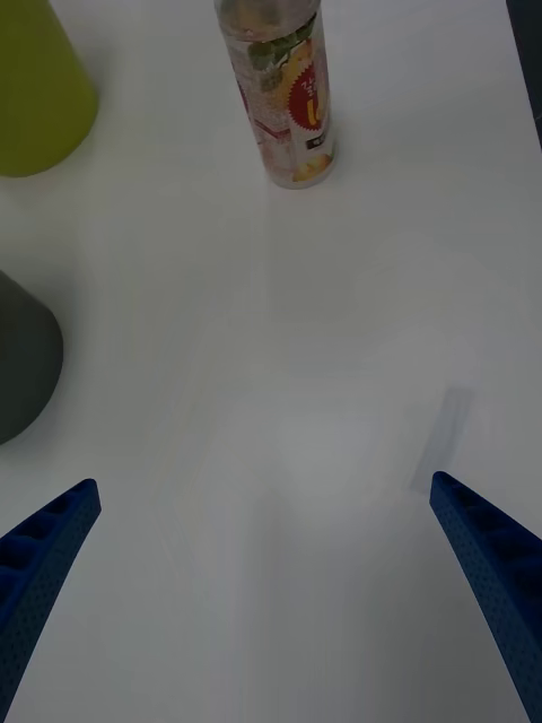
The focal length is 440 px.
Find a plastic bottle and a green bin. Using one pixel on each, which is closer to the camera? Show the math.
Plastic bottle: at (283, 96), depth ≈ 30.3 cm
Green bin: at (38, 96), depth ≈ 41.6 cm
Comparison: 30.3 < 41.6
Closer: plastic bottle
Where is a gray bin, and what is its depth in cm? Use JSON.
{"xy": [23, 363], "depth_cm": 34.5}
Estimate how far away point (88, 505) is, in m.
0.153
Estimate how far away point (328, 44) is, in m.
0.439
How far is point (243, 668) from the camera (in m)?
0.290
